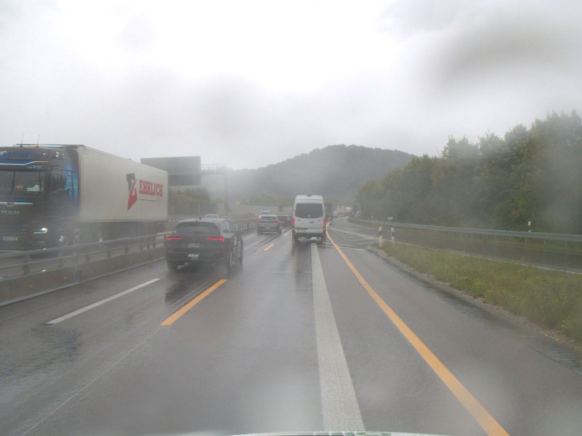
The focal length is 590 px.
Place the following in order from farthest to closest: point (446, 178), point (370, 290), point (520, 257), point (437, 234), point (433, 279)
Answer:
point (446, 178), point (437, 234), point (520, 257), point (433, 279), point (370, 290)

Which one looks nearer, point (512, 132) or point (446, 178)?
point (512, 132)

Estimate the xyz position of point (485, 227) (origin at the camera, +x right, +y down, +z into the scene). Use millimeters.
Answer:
(15139, 678, 45200)

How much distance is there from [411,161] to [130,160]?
45.4 meters

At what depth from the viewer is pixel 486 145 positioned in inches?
1932

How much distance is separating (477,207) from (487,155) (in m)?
5.79

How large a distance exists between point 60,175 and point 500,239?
31.7m

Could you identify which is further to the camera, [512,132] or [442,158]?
[442,158]

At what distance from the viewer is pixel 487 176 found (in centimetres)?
4423

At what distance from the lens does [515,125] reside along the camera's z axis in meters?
46.0

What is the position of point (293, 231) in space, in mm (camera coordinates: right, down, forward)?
(166, 742, 33221)

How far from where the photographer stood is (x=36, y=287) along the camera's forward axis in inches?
436

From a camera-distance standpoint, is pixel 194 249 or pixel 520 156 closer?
pixel 194 249

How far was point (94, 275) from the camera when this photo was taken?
14.0 meters

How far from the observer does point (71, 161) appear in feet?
71.9

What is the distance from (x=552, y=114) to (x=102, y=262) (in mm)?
46982

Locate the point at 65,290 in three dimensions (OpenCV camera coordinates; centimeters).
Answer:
(-428, 131, 1133)

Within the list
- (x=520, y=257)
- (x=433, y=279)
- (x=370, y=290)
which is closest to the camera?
(x=370, y=290)

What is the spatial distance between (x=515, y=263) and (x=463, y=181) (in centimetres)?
3327

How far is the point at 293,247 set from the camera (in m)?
33.3

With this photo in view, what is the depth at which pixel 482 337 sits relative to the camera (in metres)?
7.46

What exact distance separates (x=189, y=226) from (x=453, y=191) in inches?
1685

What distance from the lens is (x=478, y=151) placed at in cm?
4861
